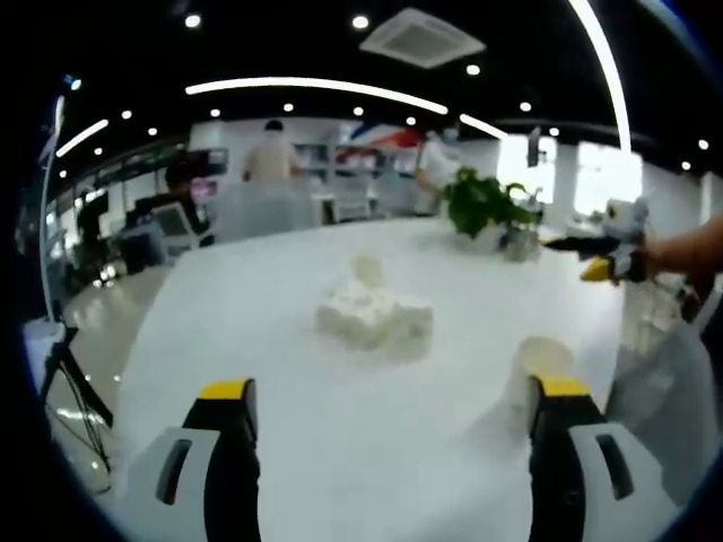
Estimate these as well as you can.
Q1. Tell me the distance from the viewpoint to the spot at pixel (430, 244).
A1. 913 millimetres.

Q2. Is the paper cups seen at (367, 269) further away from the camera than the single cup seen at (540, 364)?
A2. Yes.

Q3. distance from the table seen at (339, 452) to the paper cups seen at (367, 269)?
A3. 351 millimetres.

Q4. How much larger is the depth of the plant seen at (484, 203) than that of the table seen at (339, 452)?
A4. 521 millimetres.

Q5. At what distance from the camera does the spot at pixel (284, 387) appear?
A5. 264 millimetres.

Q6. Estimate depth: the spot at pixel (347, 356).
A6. 331 millimetres.

